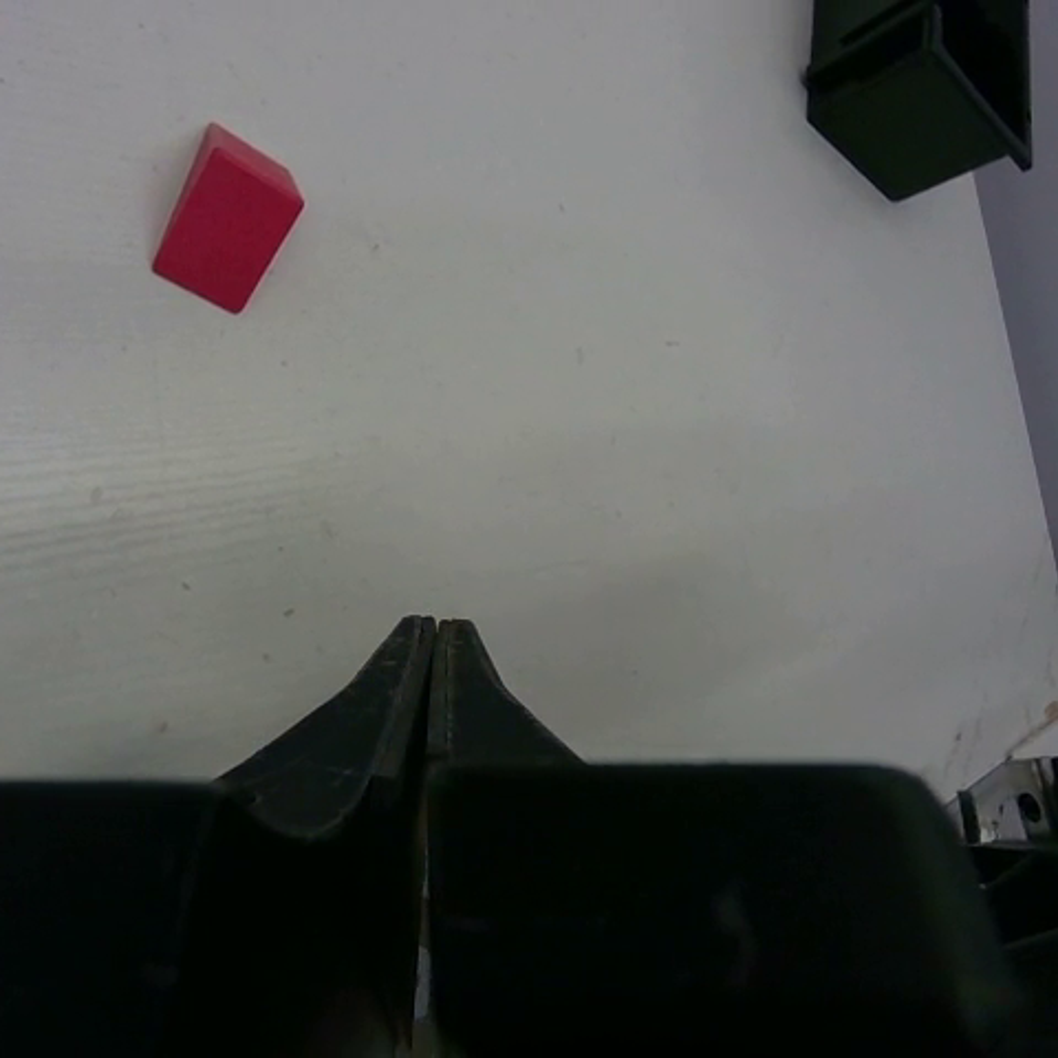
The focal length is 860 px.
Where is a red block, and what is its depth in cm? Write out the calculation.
Position in the image: (239, 199)
Opposite edges: (181, 197), (279, 247)
Span in pixels = √((279 − 181)² + (247 − 197)²) = 110 px
Physical span ≈ 3.0 cm
Distance = focal length × physical span / span in pixels = 860 × 3.0 / 110 = 23.5 cm
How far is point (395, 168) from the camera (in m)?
0.317
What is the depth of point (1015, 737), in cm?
55.8
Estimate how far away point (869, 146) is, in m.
0.516
